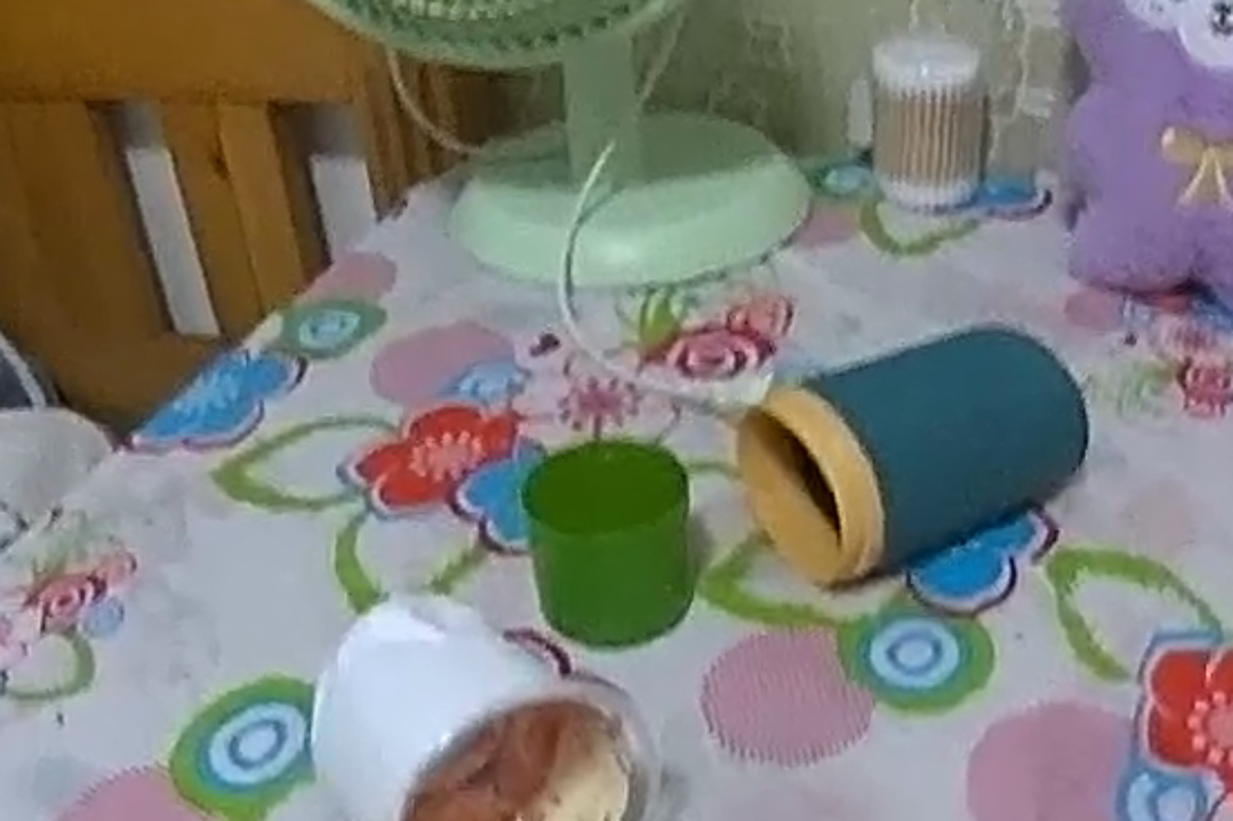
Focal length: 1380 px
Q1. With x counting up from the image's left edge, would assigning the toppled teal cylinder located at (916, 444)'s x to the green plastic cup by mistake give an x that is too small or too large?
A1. too large

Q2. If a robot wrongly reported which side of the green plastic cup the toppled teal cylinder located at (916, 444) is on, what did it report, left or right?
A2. left

